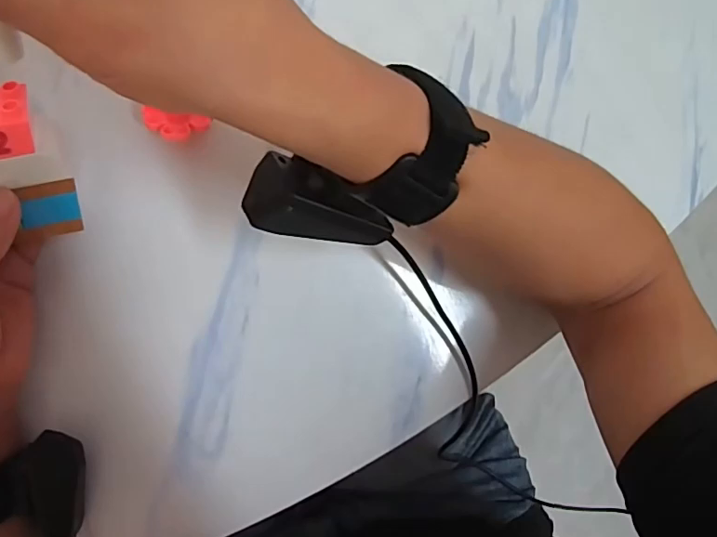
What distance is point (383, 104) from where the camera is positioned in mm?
188

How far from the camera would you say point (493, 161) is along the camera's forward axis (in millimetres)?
229

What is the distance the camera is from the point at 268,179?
24.3cm

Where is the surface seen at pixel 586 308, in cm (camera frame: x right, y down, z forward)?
(11.9, 2.5, 28.4)

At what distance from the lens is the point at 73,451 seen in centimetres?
28.1

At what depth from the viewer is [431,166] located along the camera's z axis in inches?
8.19

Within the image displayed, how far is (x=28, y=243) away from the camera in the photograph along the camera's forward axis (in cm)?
28.9

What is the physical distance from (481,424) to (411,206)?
331 mm

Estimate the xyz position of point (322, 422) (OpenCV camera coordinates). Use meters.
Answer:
(-0.019, 0.094, 0.339)

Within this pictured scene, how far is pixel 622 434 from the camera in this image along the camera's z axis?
0.246 metres

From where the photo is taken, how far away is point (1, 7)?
13.1 centimetres

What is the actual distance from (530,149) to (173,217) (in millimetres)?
200

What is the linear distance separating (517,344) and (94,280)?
0.265m

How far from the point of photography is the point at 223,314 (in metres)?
0.326

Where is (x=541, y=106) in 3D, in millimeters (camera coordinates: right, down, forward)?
(128, -105, 368)
